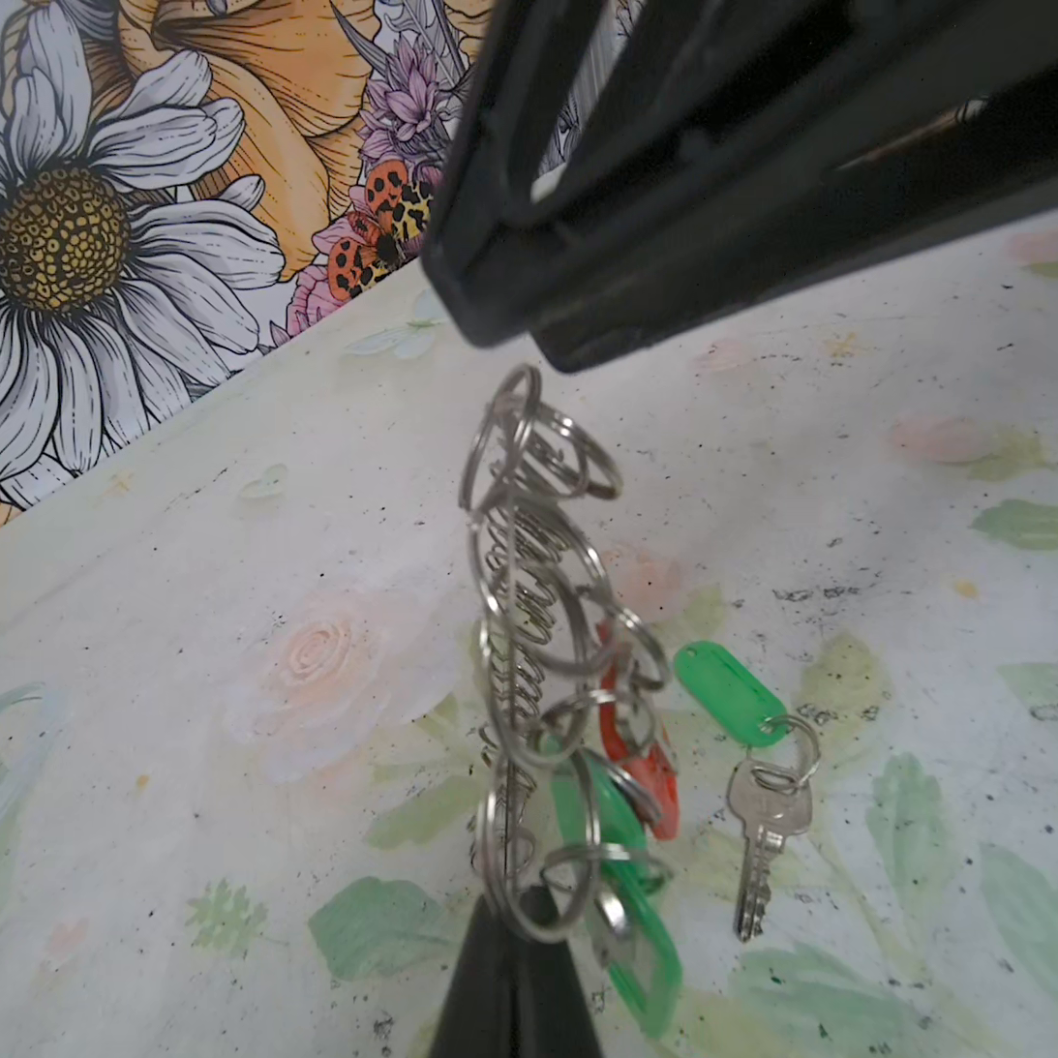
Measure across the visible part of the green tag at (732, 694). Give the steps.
True size ≈ 4.8 cm
Edge pixels: (684, 646), (778, 740)
Apparent size = √((778 - 684)² + (740 - 646)²) = 133 px
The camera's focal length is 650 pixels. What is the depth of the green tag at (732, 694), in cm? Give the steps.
Distance from the camera = focal length × true size / apparent size = 650 × 4.8 / 133 = 23.5 cm
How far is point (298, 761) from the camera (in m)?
0.274
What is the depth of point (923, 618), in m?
0.246
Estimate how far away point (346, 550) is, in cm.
36.2
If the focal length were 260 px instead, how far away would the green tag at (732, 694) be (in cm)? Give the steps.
Distance from the camera = focal length × true size / apparent size = 260 × 4.8 / 133 = 9.4 cm
